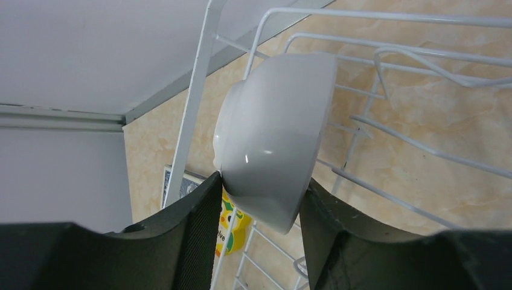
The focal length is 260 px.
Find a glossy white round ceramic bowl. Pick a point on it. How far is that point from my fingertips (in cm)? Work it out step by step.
Where the fingertips would meet: at (260, 179), depth ≈ 14.9 cm
Glossy white round ceramic bowl: at (272, 133), depth ≈ 11.2 cm
Forward = object depth − fingertip depth = 11.2 − 14.9 = -3.7 cm
Right of the fingertips ≈ 0.5 cm
Down from the fingertips ≈ -2.4 cm
Total distance = √(forward² + right² + down²) = √((-3.7)² + 0.5² + (-2.4)²) = 4.4 cm
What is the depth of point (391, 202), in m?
0.20
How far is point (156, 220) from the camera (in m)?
0.08
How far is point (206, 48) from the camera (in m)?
0.16
